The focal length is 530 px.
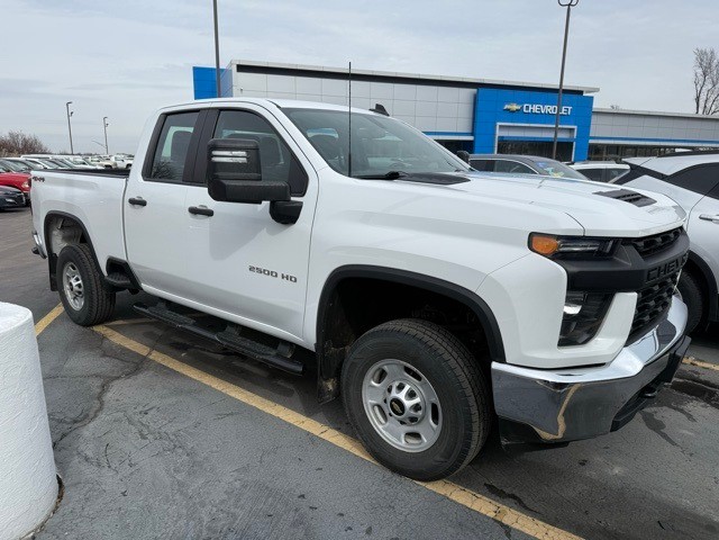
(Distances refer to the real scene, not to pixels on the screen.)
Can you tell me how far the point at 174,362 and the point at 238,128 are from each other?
2060mm

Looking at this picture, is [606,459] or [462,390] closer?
[462,390]

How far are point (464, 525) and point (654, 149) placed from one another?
193ft

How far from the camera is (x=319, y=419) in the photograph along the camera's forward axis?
3.54 m

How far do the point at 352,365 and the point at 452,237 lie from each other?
0.94 meters

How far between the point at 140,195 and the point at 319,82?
115 feet

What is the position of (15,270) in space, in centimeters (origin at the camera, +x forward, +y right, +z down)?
(846, -546, 1)

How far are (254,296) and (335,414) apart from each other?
989mm

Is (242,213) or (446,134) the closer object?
(242,213)

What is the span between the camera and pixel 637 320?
2498mm

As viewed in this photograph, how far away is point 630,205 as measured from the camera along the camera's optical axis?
2.55m

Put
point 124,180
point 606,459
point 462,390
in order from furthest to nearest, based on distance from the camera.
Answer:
1. point 124,180
2. point 606,459
3. point 462,390

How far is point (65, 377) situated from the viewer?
163 inches

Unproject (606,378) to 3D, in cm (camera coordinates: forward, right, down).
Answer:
(225, 104, 46)

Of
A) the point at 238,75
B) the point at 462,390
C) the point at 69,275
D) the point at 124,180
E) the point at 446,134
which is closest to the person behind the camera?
the point at 462,390

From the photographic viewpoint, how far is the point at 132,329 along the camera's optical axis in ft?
17.5

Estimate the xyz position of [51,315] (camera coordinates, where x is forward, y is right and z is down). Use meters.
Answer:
(5.77, -3.34, 0.49)

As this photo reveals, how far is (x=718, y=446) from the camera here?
10.9 ft

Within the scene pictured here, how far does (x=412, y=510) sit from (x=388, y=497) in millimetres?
152

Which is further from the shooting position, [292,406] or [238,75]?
[238,75]

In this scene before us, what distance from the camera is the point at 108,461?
3.01 meters

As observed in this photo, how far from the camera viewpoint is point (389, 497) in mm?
2727

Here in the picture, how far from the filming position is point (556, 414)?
2.23m
